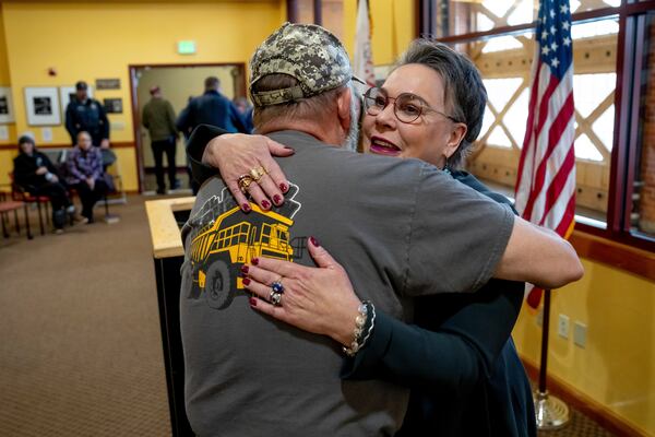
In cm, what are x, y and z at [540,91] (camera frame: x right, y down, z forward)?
(91, -54, 247)

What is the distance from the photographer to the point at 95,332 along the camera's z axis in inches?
148

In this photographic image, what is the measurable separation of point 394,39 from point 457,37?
99 centimetres

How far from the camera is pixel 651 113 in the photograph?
237 centimetres

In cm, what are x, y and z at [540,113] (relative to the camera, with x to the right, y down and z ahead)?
(91, -45, 246)

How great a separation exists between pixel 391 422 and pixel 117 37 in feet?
29.3

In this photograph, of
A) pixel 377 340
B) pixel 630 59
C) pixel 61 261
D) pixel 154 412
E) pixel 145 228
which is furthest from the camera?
pixel 145 228

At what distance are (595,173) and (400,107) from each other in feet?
6.77

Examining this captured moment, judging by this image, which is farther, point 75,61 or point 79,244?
point 75,61

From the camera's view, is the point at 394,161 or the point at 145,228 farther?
the point at 145,228

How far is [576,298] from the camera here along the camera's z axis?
105 inches

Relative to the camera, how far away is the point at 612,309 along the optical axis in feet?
8.11

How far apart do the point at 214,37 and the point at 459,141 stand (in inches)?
333

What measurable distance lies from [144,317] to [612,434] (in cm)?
293

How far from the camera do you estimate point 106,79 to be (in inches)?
343

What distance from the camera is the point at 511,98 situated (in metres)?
3.84

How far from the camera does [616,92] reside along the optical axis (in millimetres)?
2416

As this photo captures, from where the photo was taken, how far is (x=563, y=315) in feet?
9.04

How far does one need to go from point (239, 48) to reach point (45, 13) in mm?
2820

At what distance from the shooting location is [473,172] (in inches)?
173

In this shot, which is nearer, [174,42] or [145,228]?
[145,228]

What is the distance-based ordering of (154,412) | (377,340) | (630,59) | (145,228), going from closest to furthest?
(377,340) < (630,59) < (154,412) < (145,228)

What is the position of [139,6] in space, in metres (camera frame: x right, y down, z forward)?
(-2.81, -3.17, 8.63)
